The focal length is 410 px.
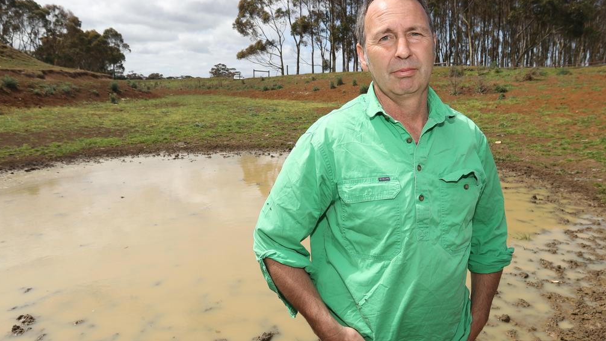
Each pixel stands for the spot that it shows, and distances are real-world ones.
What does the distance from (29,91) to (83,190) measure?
17.7 meters

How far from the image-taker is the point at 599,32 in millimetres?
43322

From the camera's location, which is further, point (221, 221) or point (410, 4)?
point (221, 221)

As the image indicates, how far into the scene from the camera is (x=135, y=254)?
5.41 m

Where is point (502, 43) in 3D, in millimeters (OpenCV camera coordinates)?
(21631, -13788, 44326)

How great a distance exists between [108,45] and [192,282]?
2566 inches

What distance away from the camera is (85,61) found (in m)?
60.6

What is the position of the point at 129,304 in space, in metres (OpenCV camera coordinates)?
(-1.77, 1.37, 4.27)

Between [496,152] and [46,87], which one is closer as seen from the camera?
[496,152]

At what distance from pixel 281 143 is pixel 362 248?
11391 mm

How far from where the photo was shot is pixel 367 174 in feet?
4.59

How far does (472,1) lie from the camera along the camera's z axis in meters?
40.2

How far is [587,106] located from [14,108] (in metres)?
24.1

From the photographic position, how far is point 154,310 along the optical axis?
416 cm

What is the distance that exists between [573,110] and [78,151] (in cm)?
1615

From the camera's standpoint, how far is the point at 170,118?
18.7 meters

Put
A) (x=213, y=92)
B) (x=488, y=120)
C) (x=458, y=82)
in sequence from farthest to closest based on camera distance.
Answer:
(x=213, y=92) > (x=458, y=82) > (x=488, y=120)

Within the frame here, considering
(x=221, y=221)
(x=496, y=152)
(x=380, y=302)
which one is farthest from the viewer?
(x=496, y=152)

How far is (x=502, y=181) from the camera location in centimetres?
816

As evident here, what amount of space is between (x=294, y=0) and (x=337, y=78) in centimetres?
1931

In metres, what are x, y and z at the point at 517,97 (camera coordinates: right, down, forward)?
(9.16, -3.11, 17.48)

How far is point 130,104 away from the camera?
78.7ft

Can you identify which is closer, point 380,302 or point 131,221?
point 380,302
